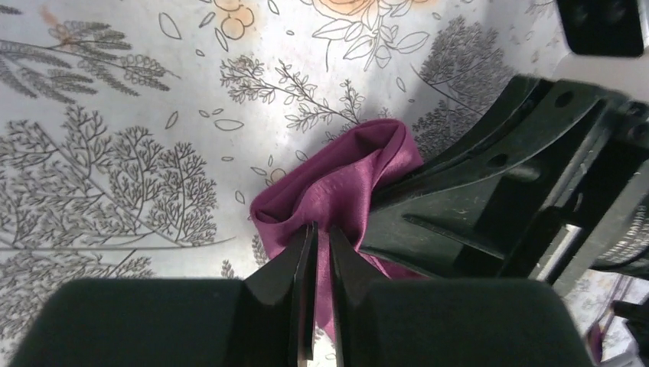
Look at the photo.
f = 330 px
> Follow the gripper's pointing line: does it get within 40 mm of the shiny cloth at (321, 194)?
yes
